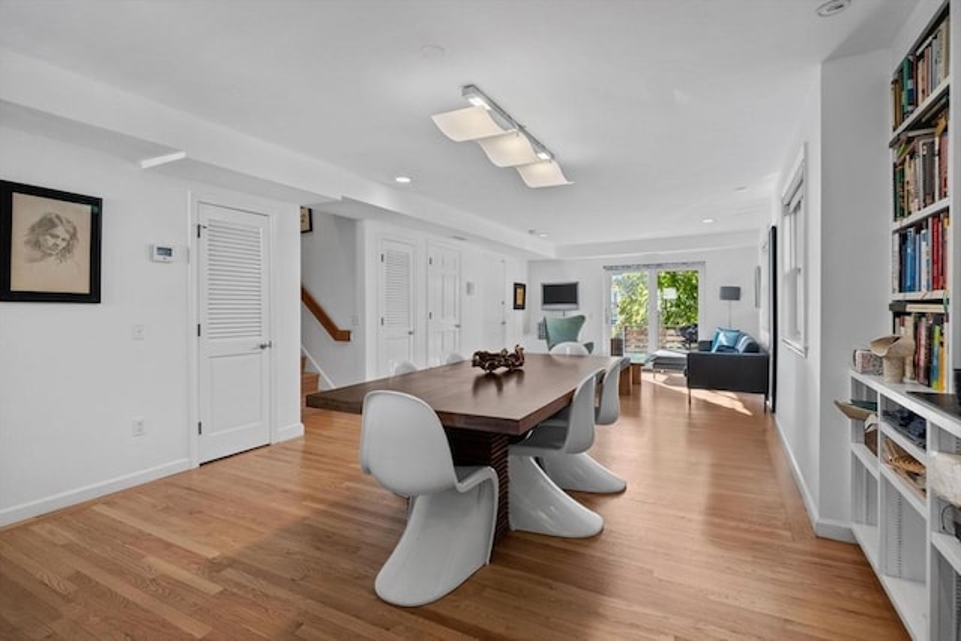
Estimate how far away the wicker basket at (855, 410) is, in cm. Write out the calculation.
Opposite edges: (833, 401), (874, 415)
Actual size ≈ 18.8 cm
Size in the image = √((874 - 833)² + (415 - 401)²) = 43 px
Focal length ≈ 490 px
Distance = focal length · actual size / size in the image = 490 · 18.8 / 43 = 214.2 cm
